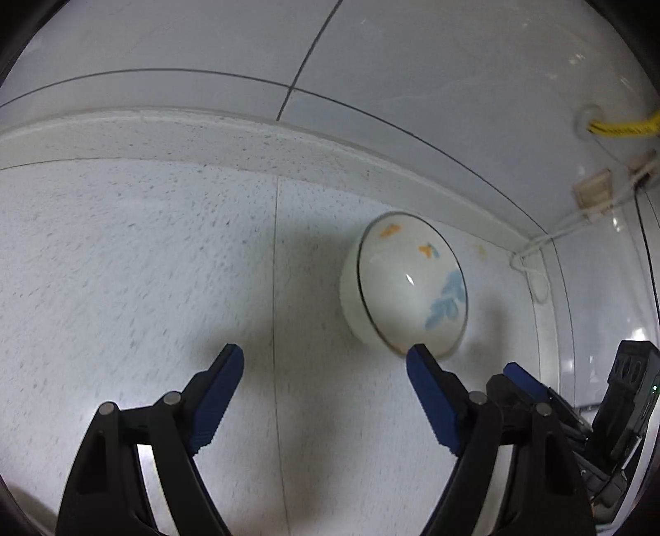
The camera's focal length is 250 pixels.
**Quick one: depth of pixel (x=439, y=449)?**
That's 20.6 cm.

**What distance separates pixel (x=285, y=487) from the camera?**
13.8 cm, roughly.

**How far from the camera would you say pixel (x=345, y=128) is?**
The depth is 18.6 cm.

